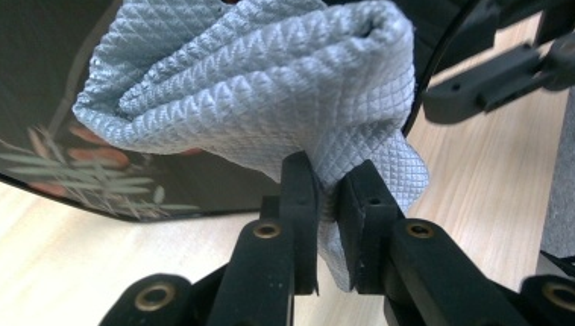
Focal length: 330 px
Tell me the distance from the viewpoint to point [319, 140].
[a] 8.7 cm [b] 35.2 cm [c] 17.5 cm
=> a
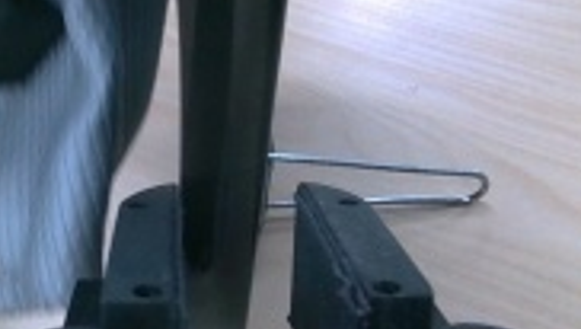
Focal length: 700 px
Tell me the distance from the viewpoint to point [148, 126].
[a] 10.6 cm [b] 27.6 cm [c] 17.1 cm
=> b
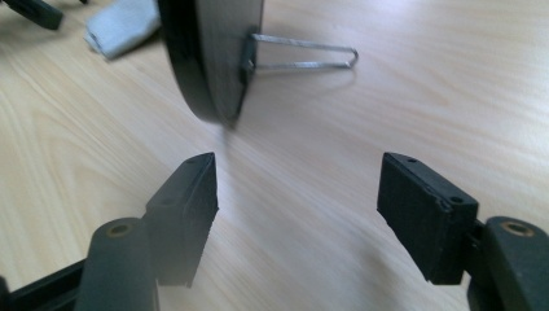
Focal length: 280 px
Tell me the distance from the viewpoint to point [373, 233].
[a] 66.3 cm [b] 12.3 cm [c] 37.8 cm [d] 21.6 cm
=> b
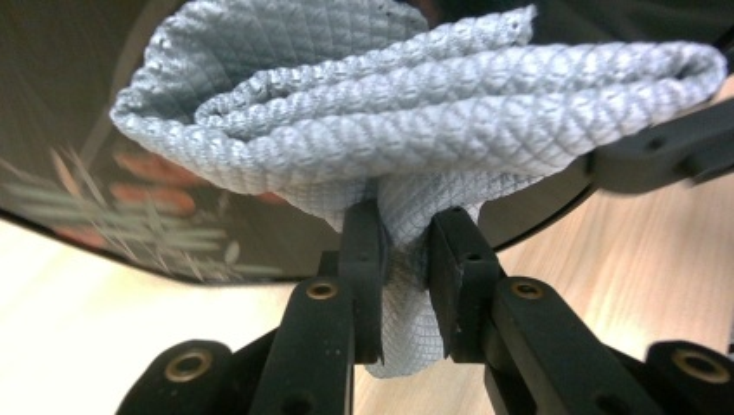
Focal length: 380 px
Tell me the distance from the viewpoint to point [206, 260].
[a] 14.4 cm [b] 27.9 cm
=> a
